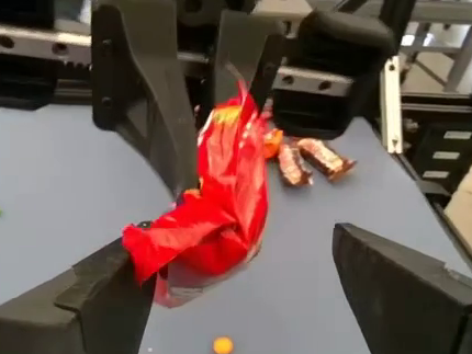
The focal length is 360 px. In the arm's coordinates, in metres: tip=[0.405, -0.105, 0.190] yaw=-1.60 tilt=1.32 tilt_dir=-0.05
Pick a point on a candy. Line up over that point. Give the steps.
Candy: at (212, 206)
Going straight down, the gripper lands at: (247, 245)
Offset right in the picture ~ -0.013 m
Offset up in the picture ~ -0.008 m, after correcting for the viewing angle (in raw pixels, the point is above the landing spot)
Picture right, in the arm's axes = (cos(yaw), sin(yaw)) = (cos(-1.60), sin(-1.60)) = (-0.029, -1.000)
Picture up, in the arm's axes = (-sin(yaw), cos(yaw)) = (1.000, -0.029)
Move = offset right * picture right + offset up * picture up = -0.013 * (-0.029, -1.000) + (-0.008) * (1.000, -0.029) = (-0.008, 0.013) m
Target = tip + move = (0.405, -0.105) + (-0.008, 0.013) = (0.397, -0.092) m
Distance to move = sqrt((-0.008)**2 + 0.013**2) = 0.015 m
Lined up before the move (within 0.02 m)? 0.015 < 0.02, so yes
